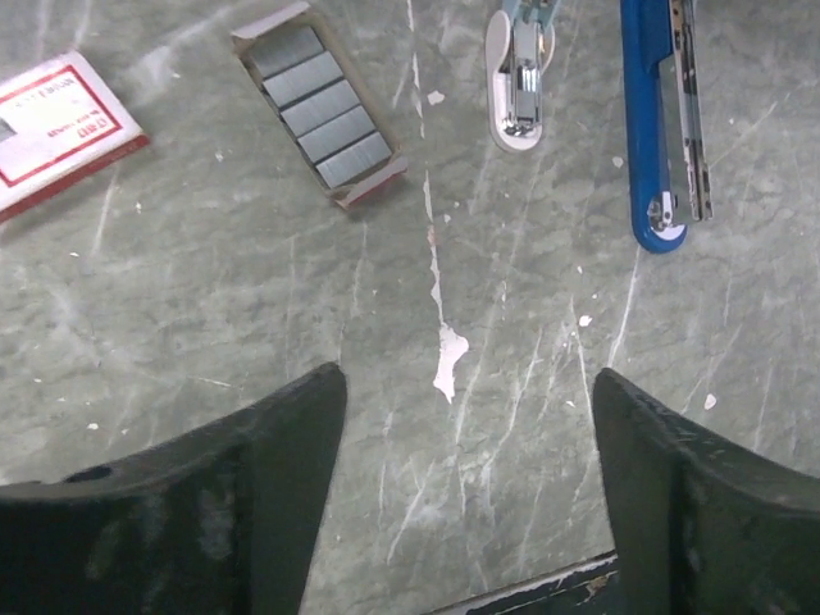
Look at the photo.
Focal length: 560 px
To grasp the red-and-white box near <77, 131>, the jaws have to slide left.
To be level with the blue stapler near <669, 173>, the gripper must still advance 18.1 centimetres.
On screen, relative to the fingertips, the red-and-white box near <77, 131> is higher.
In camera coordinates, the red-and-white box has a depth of 20.3 centimetres.
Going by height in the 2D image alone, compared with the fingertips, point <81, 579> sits lower.
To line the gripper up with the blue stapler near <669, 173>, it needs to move 10.8 centimetres right.
